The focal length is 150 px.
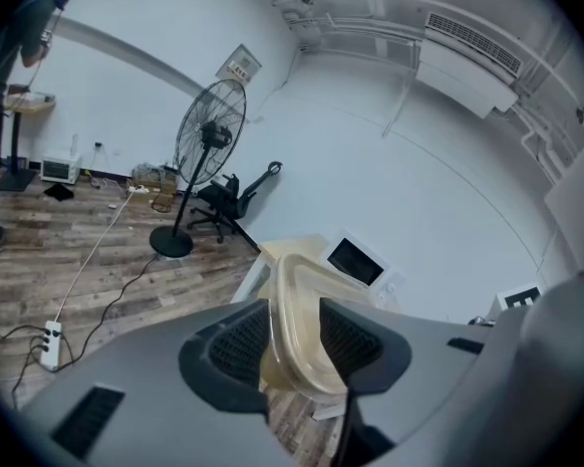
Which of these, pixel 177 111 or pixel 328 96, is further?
pixel 328 96

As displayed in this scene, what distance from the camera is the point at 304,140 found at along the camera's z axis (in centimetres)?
199.3

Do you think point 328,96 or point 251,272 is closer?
point 251,272

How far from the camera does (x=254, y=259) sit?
81.81 inches

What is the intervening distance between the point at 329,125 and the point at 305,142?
42.3cm

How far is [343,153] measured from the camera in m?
1.770

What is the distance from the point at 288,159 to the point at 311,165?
38.1 centimetres

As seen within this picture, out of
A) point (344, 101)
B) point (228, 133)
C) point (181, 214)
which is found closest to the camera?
point (228, 133)

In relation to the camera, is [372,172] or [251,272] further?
[372,172]

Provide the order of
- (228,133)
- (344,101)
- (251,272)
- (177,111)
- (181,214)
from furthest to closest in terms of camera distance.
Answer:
(344,101) → (177,111) → (181,214) → (228,133) → (251,272)

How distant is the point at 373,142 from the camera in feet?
5.274

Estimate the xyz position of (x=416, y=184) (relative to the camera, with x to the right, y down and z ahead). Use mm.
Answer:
(1433, -557, 1416)

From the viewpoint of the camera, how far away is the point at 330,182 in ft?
6.049

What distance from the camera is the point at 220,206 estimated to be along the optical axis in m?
1.744

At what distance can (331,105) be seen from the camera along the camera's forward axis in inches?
71.68

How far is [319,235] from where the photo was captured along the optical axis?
176.0 centimetres

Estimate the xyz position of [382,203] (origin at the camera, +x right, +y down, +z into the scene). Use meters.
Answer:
(1.046, -0.343, 1.592)

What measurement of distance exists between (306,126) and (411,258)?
7.421 ft

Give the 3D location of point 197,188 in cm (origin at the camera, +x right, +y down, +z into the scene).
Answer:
(-169.2, -79.2, 243.6)

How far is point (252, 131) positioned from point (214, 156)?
1709 mm

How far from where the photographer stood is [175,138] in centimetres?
166.4

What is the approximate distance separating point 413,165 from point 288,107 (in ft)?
6.876

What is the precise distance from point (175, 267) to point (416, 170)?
8.869 ft
